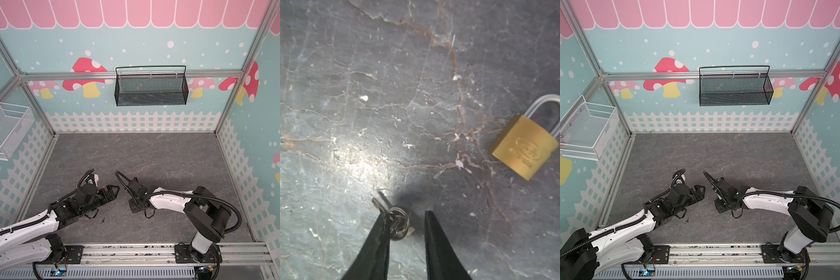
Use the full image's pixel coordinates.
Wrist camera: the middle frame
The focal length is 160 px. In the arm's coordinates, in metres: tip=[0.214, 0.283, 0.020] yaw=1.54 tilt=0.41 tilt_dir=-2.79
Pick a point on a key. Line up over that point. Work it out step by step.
Key: pixel (399, 224)
Where the gripper would land: (408, 212)
Gap right in the picture: about -0.006 m
Gap up in the picture: about -0.008 m
Picture right, in the arm's axes = (cos(yaw), sin(yaw)) = (cos(1.54), sin(1.54)) = (0.031, 1.000)
Picture up, in the arm's axes = (-sin(yaw), cos(yaw)) = (-1.000, 0.031)
Move = gap right * picture right + gap up * picture up = -0.006 * (0.031, 1.000) + (-0.008) * (-1.000, 0.031) = (0.008, -0.006) m
Goal = tip + move = (0.214, 0.283) + (0.008, -0.006) = (0.222, 0.277) m
Distance to move = sqrt(0.008^2 + (-0.006)^2) = 0.010 m
Already lined up (within 0.02 m)? 0.010 < 0.02, so yes
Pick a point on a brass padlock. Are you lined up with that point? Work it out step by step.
Brass padlock: pixel (525, 146)
Where the gripper would land: (408, 212)
Gap right in the picture: about 0.064 m
Gap up in the picture: about 0.046 m
Picture right, in the arm's axes = (cos(yaw), sin(yaw)) = (cos(1.54), sin(1.54)) = (0.031, 1.000)
Picture up, in the arm's axes = (-sin(yaw), cos(yaw)) = (-1.000, 0.031)
Move = gap right * picture right + gap up * picture up = 0.064 * (0.031, 1.000) + 0.046 * (-1.000, 0.031) = (-0.044, 0.065) m
Goal = tip + move = (0.214, 0.283) + (-0.044, 0.065) = (0.170, 0.348) m
Distance to move = sqrt((-0.044)^2 + 0.065^2) = 0.078 m
Lined up (within 0.02 m)? 0.078 >= 0.02, so no
